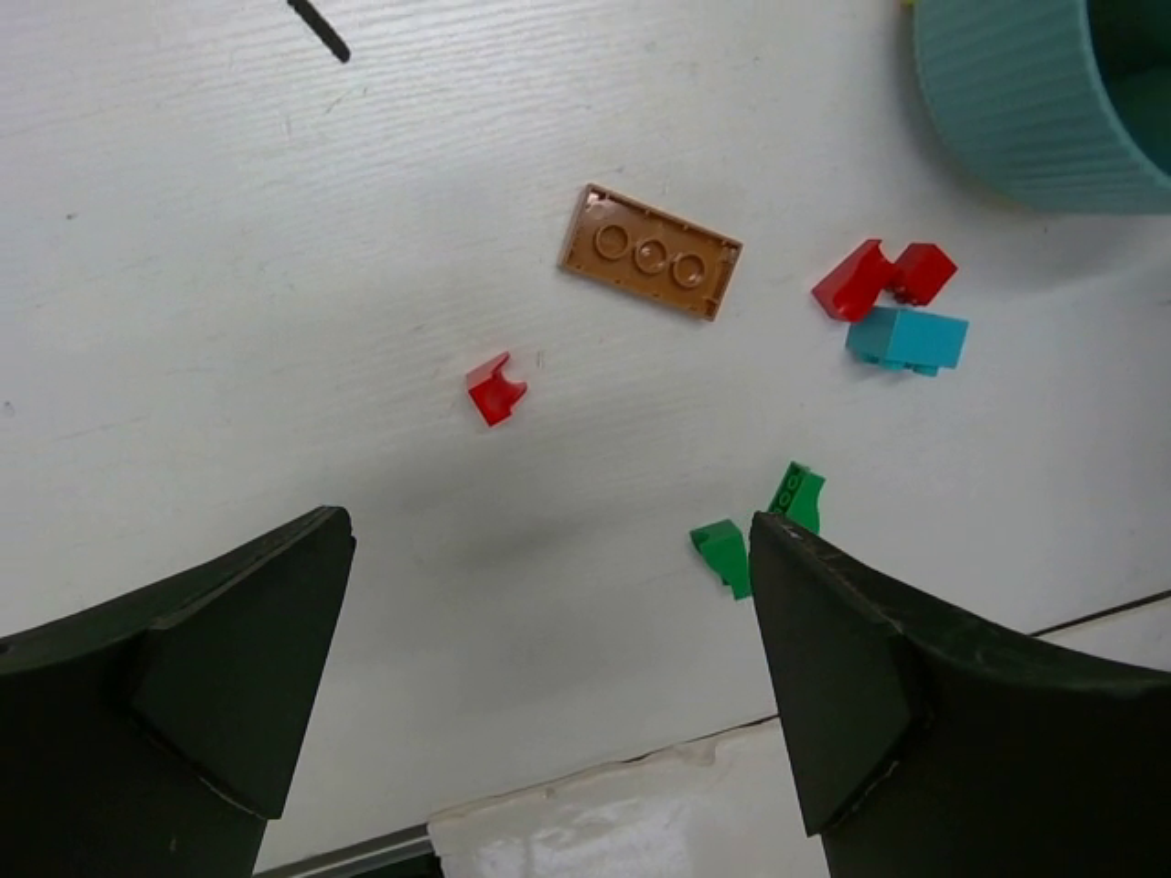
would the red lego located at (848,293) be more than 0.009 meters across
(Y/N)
Y
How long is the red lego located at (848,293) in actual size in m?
0.032
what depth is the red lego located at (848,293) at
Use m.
0.286
